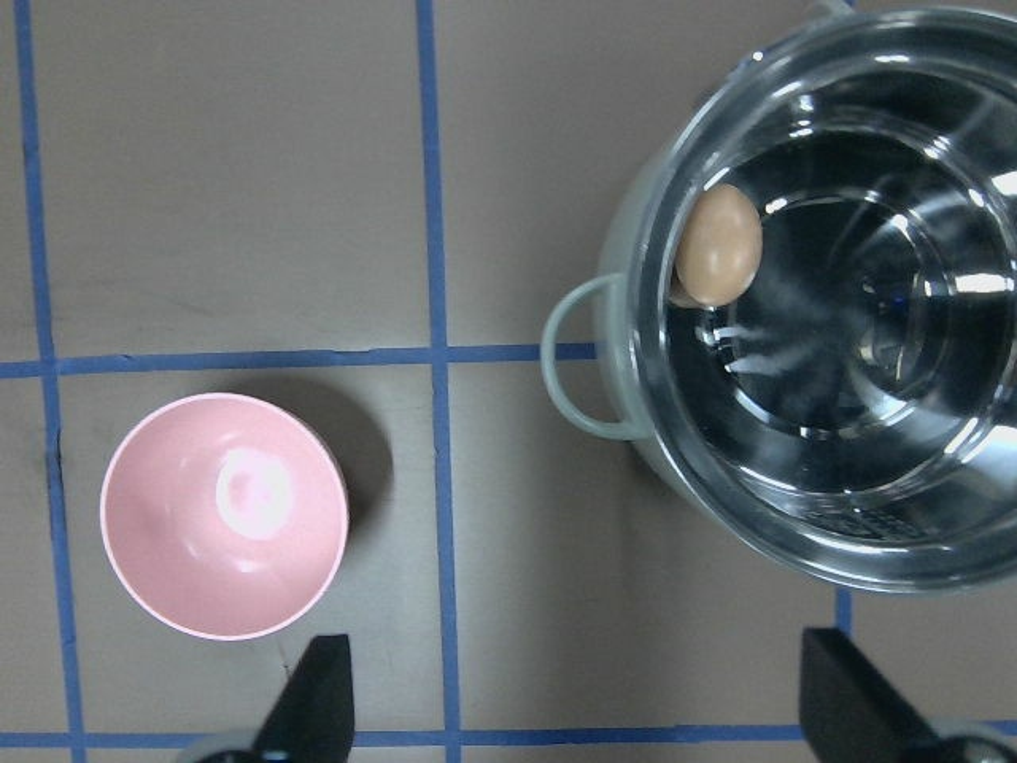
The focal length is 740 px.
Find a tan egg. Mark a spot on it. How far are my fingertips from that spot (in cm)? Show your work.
Where the fingertips would meet: pixel (569, 648), depth: about 16.0 cm
Tan egg: pixel (719, 253), depth: about 35.8 cm
Ahead = object depth - fingertip depth = 35.8 - 16.0 = 19.8 cm
Right of the fingertips: about 8.7 cm
Down from the fingertips: about -12.0 cm
Total distance = sqrt(ahead^2 + right^2 + down^2) = sqrt(19.8^2 + 8.7^2 + (-12.0)^2) = 24.7 cm
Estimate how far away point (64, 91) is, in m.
0.437
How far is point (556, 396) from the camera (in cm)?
31.8
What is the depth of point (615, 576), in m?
0.447
